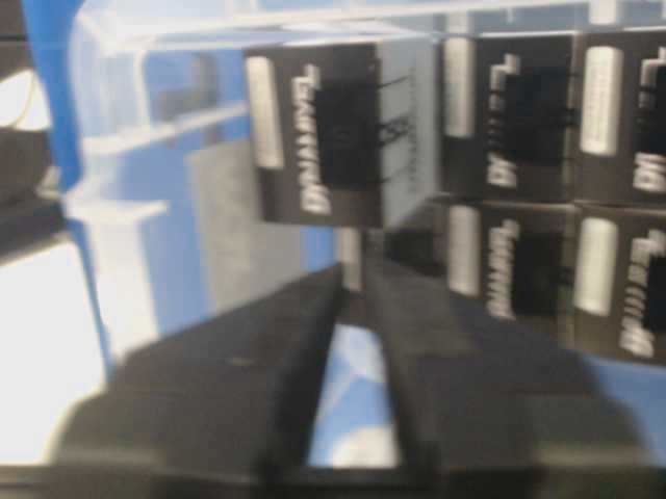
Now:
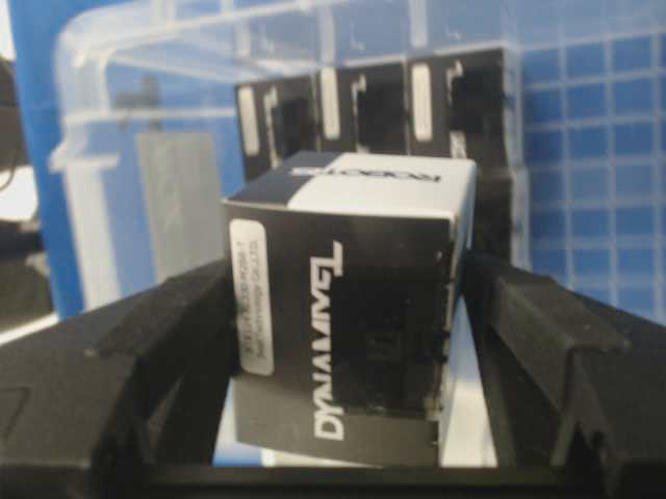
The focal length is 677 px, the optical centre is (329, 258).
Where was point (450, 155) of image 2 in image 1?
[631, 179]
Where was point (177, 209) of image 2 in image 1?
[243, 243]
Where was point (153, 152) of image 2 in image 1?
[212, 172]
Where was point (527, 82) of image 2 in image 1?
out of view
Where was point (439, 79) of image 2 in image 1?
[630, 70]
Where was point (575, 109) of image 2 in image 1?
out of view
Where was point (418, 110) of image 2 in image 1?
[592, 112]
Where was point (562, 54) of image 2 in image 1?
out of view
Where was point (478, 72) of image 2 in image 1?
out of view
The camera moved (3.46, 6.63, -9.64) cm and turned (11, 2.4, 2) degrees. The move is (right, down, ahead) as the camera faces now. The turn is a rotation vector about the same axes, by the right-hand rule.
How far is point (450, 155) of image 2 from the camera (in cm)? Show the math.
Same point in image 1: (631, 179)
Lens distortion: small
Without the rotation = (631, 179) rotated by (-11, -2.4, -2) degrees = (595, 300)
Disparity in x = 595 - 450 = 145 px
Pixels from centre = 595 - 329 = 266 px
Depth = (focal length × move right - pixels from centre × move ahead) / disparity = (677 × 3.46 - 266 × (-9.64)) / 145 = (2342.42 - (-2564.24)) / 145 = 4906.66 / 145 = 33.8 cm
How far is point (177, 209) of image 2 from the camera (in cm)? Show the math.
Same point in image 1: (243, 243)
Lens distortion: small
Without the rotation = (243, 243) rotated by (-11, -2.4, -2) degrees = (214, 378)
Disparity in y = 378 - 209 = 169 px
Pixels from centre = 378 - 258 = 120 px
Depth = (focal length × move down - pixels from centre × move ahead) / disparity = (677 × 6.63 - 120 × (-9.64)) / 169 = (4488.51 - (-1156.8)) / 169 = 5645.31 / 169 = 33.4 cm
